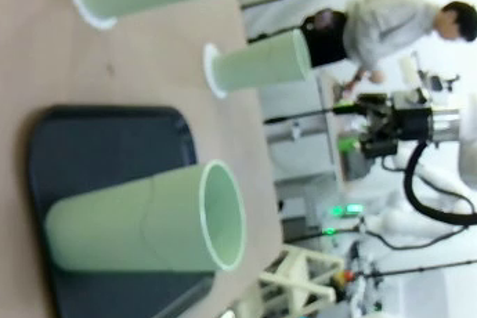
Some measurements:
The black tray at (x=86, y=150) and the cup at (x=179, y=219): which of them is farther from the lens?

The black tray

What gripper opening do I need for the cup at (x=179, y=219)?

7.2cm

